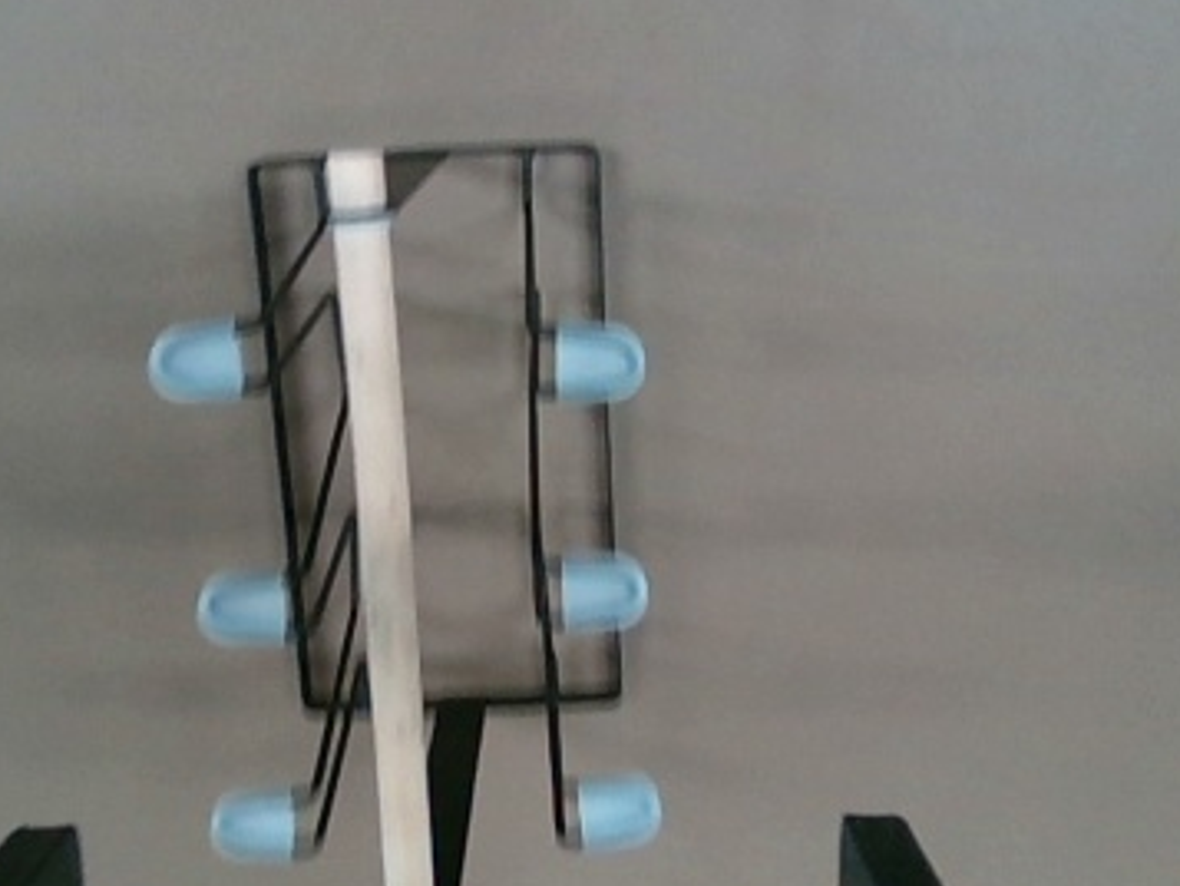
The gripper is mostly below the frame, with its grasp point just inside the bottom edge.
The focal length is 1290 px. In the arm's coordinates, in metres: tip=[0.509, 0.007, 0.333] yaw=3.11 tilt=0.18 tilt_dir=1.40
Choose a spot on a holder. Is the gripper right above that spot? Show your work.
Holder: pixel (444, 428)
Where the gripper would land: (542, 288)
Error right in the picture ~ -0.039 m
Error up in the picture ~ -0.055 m
Picture right, in the arm's axes = (cos(yaw), sin(yaw)) = (cos(3.11), sin(3.11)) = (-1.000, 0.032)
Picture up, in the arm's axes = (-sin(yaw), cos(yaw)) = (-0.032, -1.000)
Move = error right * picture right + error up * picture up = -0.039 * (-1.000, 0.032) + (-0.055) * (-0.032, -1.000) = (0.041, 0.054) m
Target = tip + move = (0.509, 0.007) + (0.041, 0.054) = (0.550, 0.061) m
Length of the move = sqrt(0.041**2 + 0.054**2) = 0.068 m
Lined up (within 0.02 m)? 0.068 >= 0.02, so no
